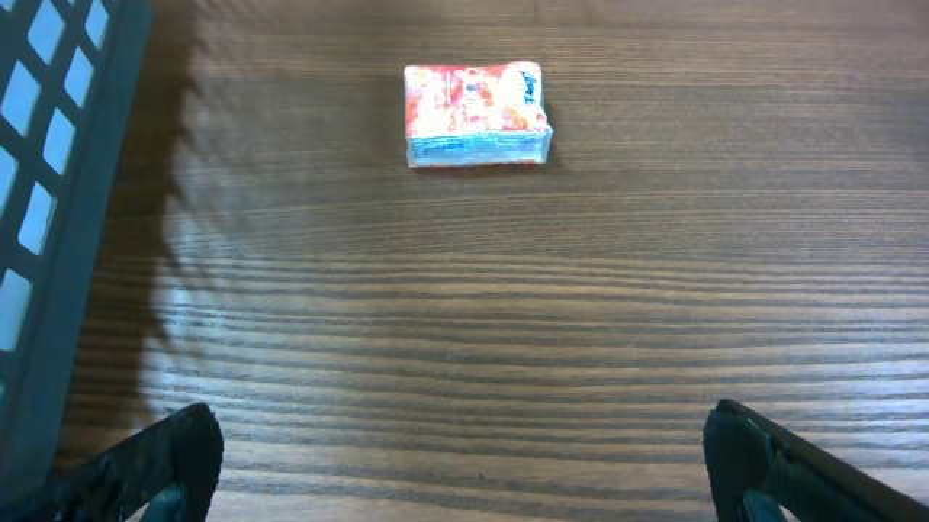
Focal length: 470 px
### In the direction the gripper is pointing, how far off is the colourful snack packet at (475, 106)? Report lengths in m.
0.178 metres.

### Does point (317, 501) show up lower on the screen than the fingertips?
Yes.

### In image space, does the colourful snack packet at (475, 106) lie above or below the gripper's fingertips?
Above.

